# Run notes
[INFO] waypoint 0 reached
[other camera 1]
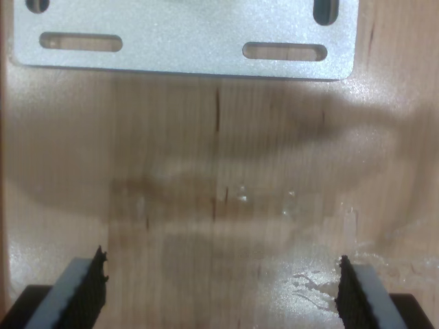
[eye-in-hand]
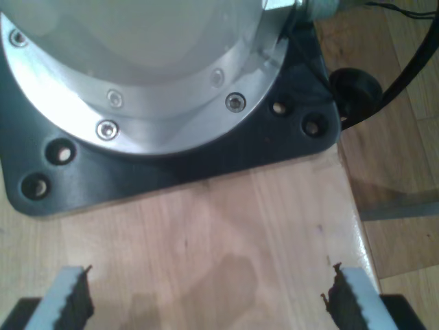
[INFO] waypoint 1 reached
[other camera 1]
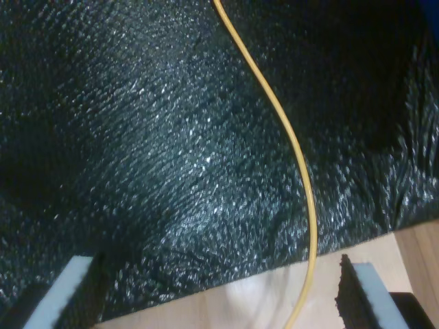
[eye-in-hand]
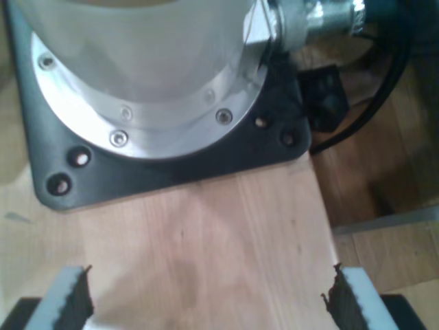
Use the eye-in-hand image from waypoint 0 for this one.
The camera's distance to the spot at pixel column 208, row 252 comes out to seven inches.
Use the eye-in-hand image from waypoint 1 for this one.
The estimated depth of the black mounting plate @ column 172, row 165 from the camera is nine inches.
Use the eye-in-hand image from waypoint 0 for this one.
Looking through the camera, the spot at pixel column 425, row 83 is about forty-one inches away.
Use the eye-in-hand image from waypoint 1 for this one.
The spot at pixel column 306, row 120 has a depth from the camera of nine inches.
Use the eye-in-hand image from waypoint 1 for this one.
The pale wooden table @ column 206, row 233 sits nine inches from the camera.
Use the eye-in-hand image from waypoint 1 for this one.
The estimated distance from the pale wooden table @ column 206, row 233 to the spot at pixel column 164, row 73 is four inches.
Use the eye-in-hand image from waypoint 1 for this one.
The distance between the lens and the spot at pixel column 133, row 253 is nine inches.
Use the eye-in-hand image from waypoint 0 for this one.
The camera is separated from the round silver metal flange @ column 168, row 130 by seven inches.
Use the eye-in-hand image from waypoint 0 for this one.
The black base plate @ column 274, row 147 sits seven inches from the camera.
